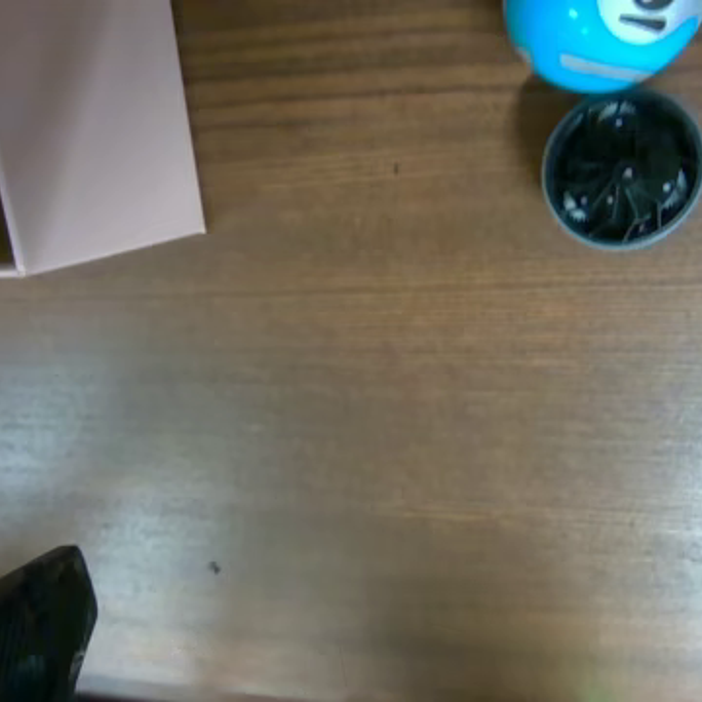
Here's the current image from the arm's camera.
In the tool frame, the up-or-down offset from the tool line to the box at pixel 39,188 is 3.7 centimeters up.
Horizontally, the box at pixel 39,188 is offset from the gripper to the left.
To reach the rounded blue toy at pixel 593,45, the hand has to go right.
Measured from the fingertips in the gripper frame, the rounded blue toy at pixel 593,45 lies 5.4 centimeters right, 7.5 centimeters up and 12.3 centimeters forward.
